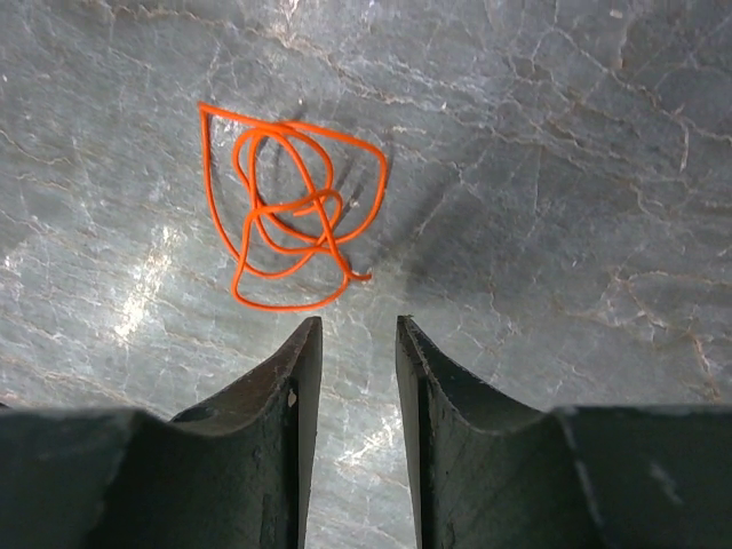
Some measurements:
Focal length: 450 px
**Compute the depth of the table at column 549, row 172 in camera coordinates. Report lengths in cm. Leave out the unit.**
12.7

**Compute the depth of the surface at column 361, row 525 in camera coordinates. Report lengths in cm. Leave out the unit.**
23.9

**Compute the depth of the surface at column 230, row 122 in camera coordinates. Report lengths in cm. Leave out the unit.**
13.5

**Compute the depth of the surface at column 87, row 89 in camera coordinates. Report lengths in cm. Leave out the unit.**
13.7

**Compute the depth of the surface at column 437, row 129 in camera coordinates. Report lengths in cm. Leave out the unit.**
12.6

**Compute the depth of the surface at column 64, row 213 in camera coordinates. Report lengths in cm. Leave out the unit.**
16.4

